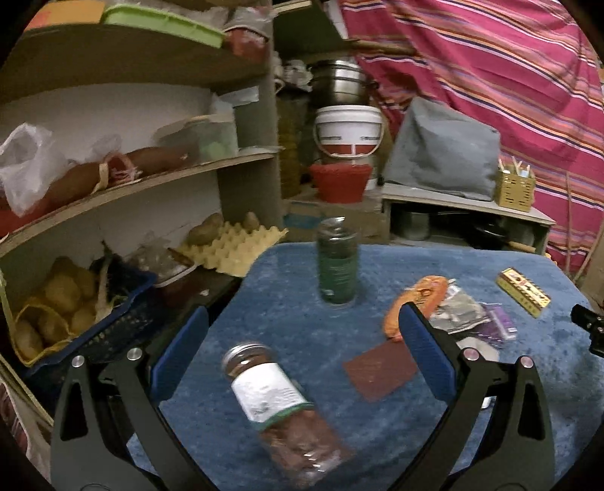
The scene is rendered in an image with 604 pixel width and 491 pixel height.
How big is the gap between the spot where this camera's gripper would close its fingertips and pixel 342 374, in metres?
0.14

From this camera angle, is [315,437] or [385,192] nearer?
[315,437]

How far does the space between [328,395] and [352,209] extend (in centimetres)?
58.7

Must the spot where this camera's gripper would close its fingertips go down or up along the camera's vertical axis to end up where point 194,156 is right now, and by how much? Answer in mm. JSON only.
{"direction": "up", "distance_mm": 241}

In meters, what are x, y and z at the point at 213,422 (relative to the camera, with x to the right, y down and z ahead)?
(-0.085, 0.173, 0.160)

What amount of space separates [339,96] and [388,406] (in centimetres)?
100.1

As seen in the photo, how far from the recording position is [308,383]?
0.21m

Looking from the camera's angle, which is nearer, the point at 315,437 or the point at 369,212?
the point at 315,437

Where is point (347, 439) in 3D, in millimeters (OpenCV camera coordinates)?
(40, 174, 146)

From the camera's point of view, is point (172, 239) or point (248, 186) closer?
point (172, 239)

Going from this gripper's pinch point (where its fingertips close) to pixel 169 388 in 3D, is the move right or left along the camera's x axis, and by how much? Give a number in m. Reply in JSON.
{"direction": "left", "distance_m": 0.047}

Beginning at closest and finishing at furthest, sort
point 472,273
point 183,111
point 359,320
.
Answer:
1. point 359,320
2. point 472,273
3. point 183,111

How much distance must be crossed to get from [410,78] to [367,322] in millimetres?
1095

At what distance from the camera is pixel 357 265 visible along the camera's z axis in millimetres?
290

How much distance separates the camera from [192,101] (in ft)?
1.99

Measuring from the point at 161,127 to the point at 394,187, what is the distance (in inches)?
33.17

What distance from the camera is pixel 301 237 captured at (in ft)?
2.60

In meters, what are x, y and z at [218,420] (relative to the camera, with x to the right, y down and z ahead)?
(-0.080, 0.172, 0.163)

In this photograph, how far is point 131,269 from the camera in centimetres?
39.4

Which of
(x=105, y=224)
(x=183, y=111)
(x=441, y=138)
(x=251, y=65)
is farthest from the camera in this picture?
(x=441, y=138)

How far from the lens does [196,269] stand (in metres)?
0.61

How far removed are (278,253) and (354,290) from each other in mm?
210

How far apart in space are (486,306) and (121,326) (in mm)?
599

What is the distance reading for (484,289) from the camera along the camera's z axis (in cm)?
30.6

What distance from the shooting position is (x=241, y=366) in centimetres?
18.2

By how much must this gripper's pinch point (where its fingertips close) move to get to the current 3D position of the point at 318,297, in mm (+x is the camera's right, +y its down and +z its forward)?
(25, 49, 213)

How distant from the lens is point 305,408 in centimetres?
14.7
